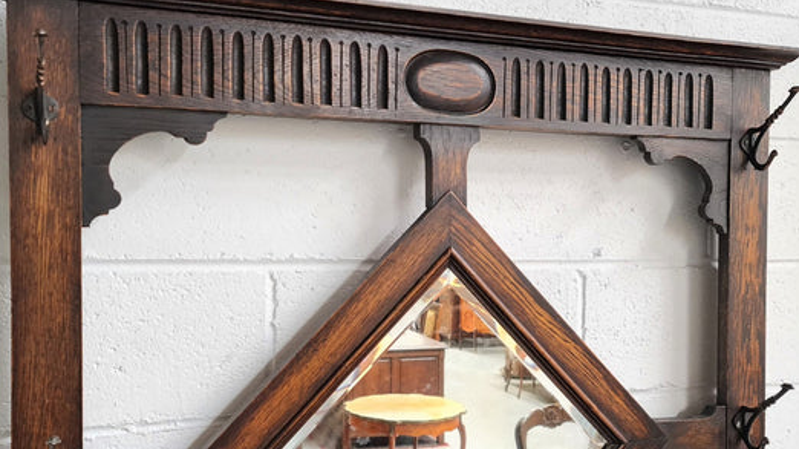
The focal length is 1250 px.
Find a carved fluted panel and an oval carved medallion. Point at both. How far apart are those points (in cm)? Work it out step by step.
Carved fluted panel: pixel (384, 78), depth ≈ 147.3 cm
Oval carved medallion: pixel (450, 81), depth ≈ 149.2 cm
Difference in the image plane ≈ 7.8 cm
Depth difference = 149.2 − 147.3 = 1.9 cm
Total distance = √(difference in the image plane² + depth difference²) = √(7.8² + 1.9²) = 8.0 cm
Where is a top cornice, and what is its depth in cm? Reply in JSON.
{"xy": [351, 14], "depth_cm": 143.5}
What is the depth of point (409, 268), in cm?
149.2
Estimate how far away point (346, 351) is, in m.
1.47
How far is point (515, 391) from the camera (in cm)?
155.7
